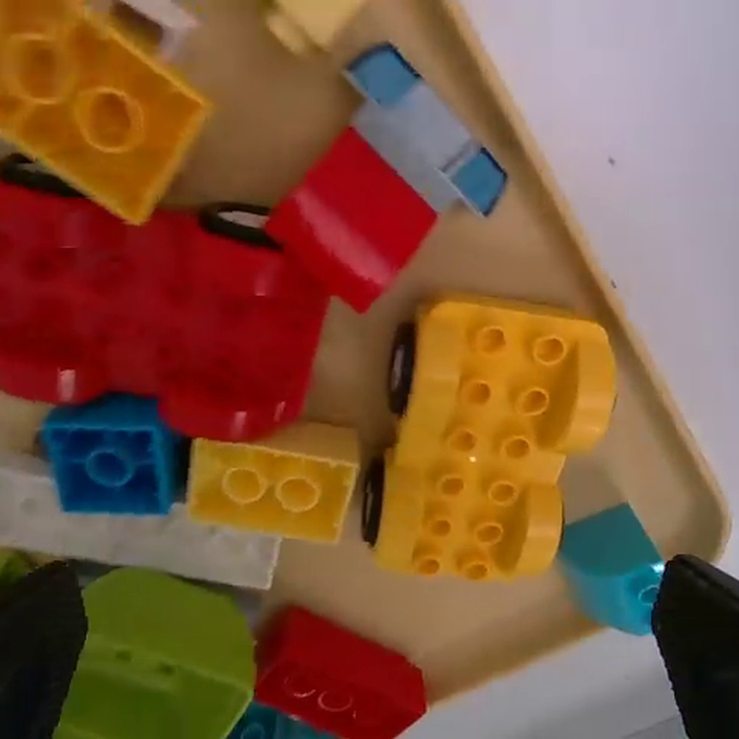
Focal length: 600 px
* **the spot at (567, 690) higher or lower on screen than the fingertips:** lower
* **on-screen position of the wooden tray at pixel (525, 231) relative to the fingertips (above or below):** above
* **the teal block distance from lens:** 0.205 m
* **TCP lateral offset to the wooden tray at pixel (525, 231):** 0.045 m to the right
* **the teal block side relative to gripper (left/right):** right
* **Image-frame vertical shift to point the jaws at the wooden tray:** up
